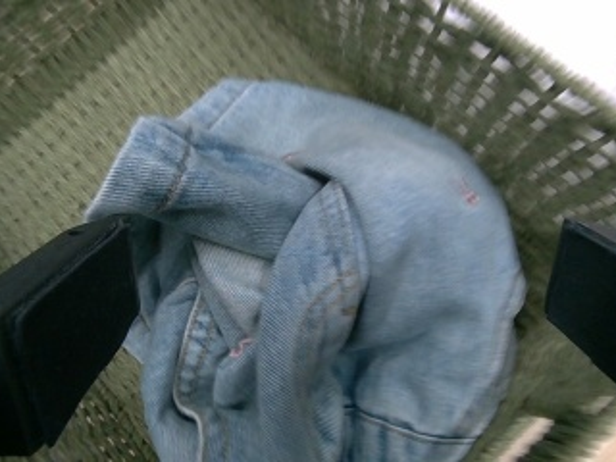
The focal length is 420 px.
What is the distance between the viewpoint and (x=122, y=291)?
83 mm

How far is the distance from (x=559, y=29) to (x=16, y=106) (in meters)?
0.37

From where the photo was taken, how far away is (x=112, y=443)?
0.22 metres

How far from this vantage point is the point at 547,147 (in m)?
0.18

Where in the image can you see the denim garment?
(339, 280)

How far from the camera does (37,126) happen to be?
27.9 cm

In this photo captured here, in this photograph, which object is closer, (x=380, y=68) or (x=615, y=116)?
(x=615, y=116)

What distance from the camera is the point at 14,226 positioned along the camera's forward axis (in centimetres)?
26.6

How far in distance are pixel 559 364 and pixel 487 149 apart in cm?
10.5

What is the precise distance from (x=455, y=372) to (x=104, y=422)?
0.18m

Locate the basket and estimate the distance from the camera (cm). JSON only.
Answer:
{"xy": [29, 126], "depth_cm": 28.0}

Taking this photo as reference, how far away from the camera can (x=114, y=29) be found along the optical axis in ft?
0.95

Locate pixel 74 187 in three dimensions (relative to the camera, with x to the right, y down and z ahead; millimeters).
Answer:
(-149, -28, 268)

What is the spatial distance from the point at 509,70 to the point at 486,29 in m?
0.02

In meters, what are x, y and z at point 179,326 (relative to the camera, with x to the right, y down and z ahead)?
(-0.056, 0.042, 0.184)

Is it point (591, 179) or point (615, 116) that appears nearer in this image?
point (615, 116)

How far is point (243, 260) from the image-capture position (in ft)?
0.59

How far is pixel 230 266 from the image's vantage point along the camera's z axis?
0.587 feet

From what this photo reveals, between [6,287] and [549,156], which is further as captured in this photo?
[549,156]
